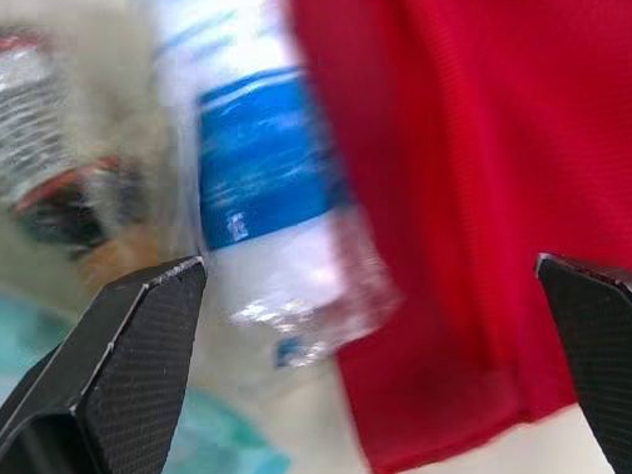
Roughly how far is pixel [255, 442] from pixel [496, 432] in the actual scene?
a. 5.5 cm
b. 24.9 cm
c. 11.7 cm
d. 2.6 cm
a
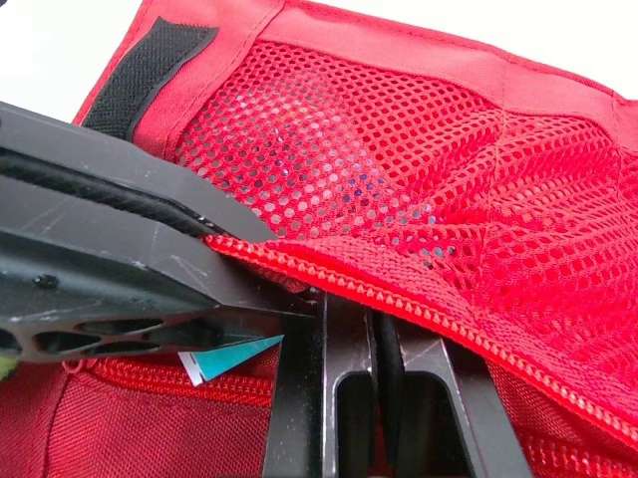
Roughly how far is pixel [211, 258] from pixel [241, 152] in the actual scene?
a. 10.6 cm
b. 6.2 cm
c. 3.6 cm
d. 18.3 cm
b
